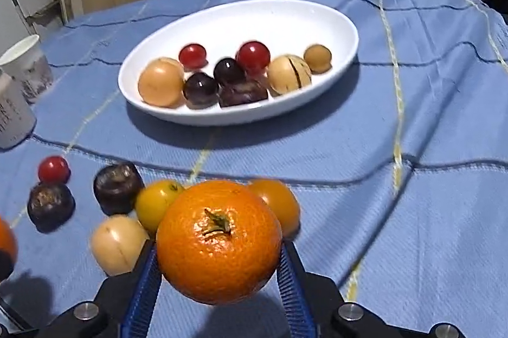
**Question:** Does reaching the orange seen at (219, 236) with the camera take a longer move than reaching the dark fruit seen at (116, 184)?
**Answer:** No.

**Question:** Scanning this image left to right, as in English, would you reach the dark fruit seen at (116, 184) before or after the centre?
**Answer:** Before.

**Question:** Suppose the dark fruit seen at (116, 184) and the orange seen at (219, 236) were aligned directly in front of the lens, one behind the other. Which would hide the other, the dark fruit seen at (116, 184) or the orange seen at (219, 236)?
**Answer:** The orange.

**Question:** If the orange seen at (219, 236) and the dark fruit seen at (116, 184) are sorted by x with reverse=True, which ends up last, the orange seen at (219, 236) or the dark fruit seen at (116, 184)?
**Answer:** The dark fruit.

